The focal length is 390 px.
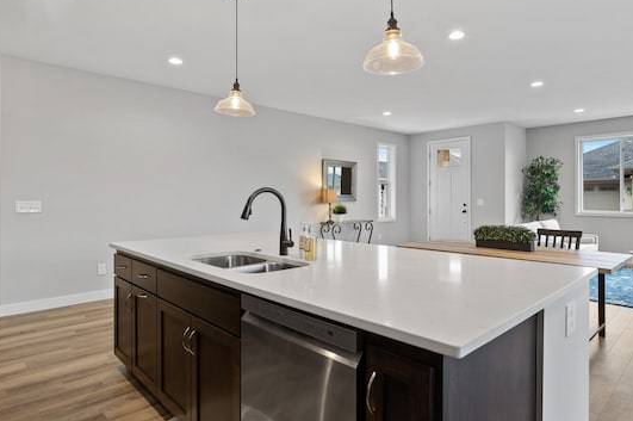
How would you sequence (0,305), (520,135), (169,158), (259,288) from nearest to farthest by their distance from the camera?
1. (259,288)
2. (0,305)
3. (169,158)
4. (520,135)

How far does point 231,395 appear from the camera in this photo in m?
1.55

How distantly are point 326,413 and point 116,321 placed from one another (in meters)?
2.03

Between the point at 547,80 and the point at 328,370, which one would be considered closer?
the point at 328,370

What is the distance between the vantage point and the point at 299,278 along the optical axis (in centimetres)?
153

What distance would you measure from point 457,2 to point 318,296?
8.15 ft

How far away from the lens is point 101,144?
443 centimetres

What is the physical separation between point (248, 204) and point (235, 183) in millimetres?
3648

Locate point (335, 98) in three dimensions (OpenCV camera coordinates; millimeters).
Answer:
(274, -1571, 5390)

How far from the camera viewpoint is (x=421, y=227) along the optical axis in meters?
8.14

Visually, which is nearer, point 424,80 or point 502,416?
point 502,416

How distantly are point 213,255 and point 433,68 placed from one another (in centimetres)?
314

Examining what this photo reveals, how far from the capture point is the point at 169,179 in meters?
4.93

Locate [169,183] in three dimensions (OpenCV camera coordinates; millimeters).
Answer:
(-1815, -347, 4930)

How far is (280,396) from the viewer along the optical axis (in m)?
1.34

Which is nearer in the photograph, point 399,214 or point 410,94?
point 410,94

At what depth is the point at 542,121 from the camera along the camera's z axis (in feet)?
21.9

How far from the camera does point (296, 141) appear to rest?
6.31 meters

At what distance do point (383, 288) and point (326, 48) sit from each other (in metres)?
2.87

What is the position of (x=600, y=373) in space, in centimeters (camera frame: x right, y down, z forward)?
(193, 111, 259)

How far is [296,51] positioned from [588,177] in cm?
614

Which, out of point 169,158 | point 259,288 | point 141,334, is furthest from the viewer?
point 169,158

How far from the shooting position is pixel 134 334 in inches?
93.9
